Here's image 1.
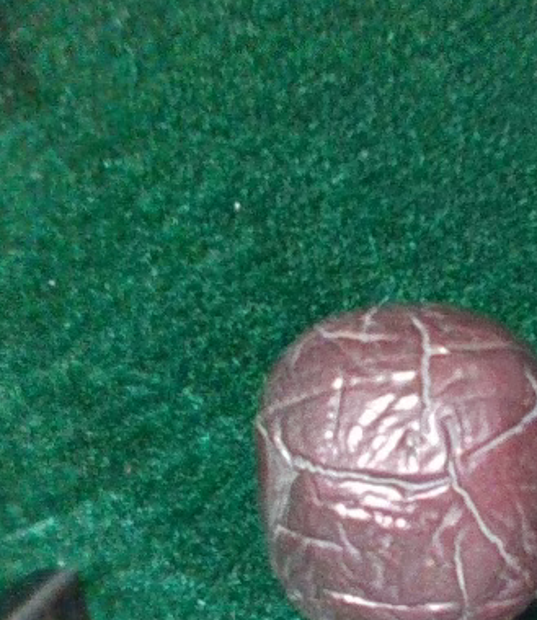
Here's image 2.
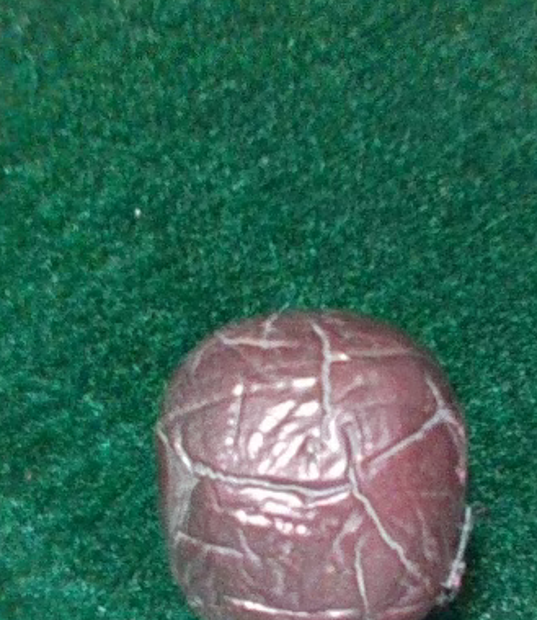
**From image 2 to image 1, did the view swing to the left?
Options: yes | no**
yes

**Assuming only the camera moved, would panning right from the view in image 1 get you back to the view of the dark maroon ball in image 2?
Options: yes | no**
yes

